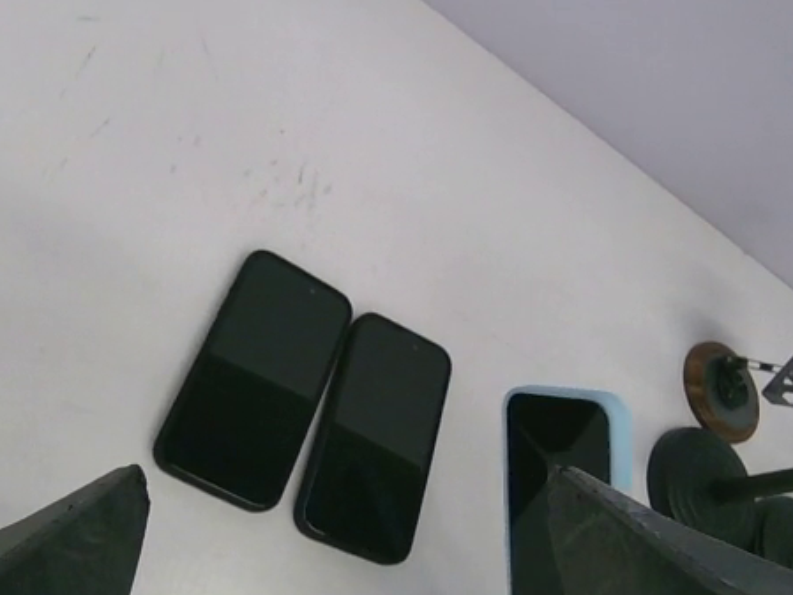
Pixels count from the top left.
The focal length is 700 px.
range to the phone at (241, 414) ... 38.9 centimeters
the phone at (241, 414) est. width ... 7.4 centimeters
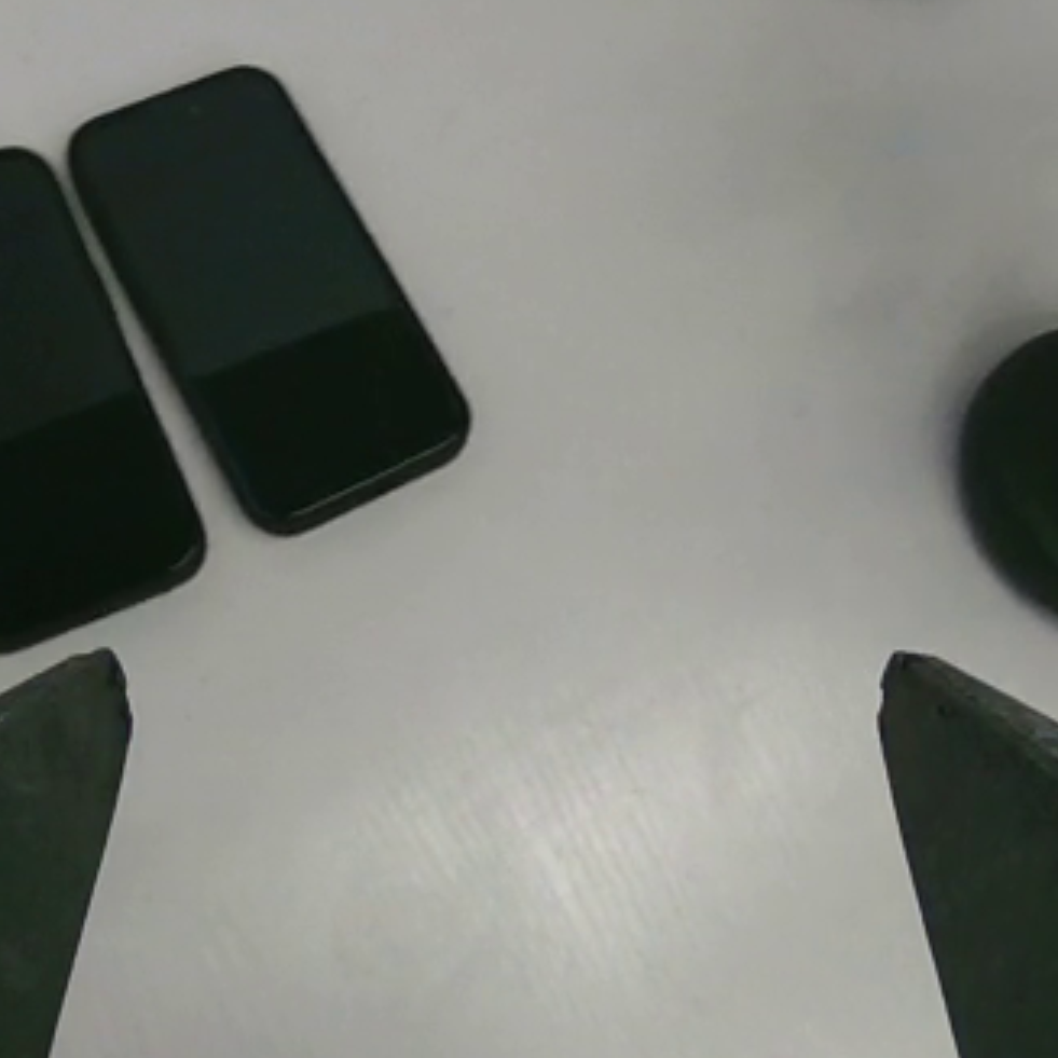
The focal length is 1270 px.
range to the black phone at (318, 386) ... 38.5 centimeters
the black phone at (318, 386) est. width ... 7.6 centimeters
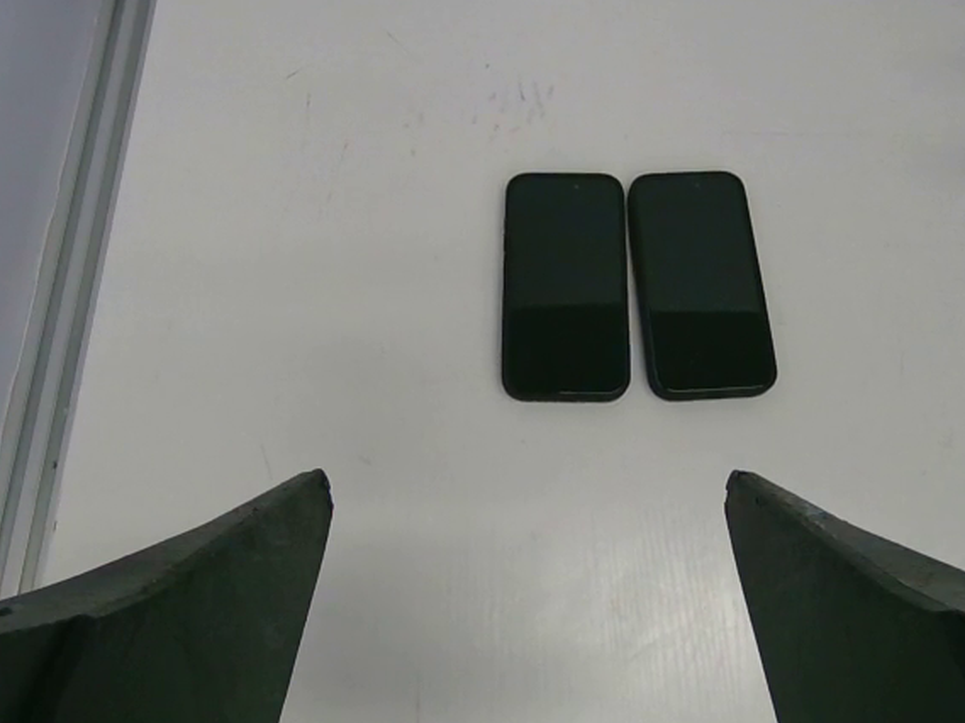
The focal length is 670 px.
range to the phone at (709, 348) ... 39.5 centimeters
